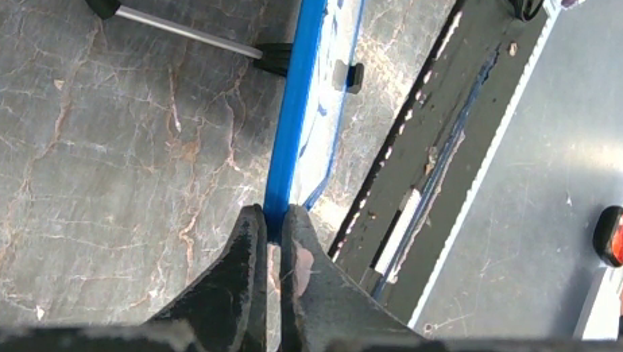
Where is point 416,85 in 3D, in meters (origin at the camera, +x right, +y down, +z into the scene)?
(0.076, -0.067, 0.430)

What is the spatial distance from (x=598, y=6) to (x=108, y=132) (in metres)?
0.550

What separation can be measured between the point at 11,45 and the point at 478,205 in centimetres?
40.3

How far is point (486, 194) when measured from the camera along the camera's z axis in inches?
20.76

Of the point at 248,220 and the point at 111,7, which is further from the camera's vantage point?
the point at 111,7

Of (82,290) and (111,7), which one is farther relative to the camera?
(82,290)

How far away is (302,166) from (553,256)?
1.874 feet

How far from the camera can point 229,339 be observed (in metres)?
0.071

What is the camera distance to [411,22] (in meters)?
0.409

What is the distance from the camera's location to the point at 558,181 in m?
0.628

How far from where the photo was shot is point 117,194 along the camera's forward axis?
280mm

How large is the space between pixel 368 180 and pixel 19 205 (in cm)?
23.7

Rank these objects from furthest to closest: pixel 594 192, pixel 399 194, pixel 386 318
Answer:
pixel 594 192, pixel 399 194, pixel 386 318

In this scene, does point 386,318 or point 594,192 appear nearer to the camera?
point 386,318

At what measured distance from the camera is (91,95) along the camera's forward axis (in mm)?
260

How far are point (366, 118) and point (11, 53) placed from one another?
0.753ft

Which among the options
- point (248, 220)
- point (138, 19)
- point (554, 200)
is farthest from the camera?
point (554, 200)

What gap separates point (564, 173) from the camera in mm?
636

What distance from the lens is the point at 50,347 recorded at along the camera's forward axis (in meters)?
0.034

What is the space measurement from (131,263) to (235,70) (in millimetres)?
115

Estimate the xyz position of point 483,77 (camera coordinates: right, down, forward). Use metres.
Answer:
(0.141, -0.082, 0.484)

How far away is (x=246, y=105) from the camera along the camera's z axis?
1.062ft

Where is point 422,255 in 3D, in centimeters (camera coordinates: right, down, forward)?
(8.7, 6.3, 47.2)
